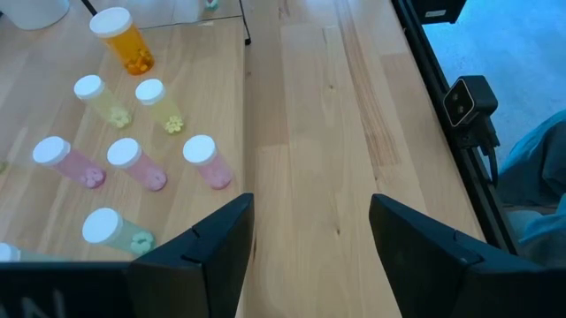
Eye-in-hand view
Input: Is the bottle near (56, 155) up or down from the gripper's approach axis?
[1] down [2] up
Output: [1]
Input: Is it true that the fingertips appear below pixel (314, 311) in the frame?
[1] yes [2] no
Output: [2]
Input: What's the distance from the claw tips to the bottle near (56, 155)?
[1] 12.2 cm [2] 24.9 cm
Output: [2]
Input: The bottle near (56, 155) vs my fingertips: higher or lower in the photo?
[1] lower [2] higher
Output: [2]
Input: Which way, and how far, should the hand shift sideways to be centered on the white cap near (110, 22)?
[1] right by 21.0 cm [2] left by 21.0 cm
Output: [2]
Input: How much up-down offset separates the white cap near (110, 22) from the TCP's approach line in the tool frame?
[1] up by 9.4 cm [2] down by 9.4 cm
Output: [1]
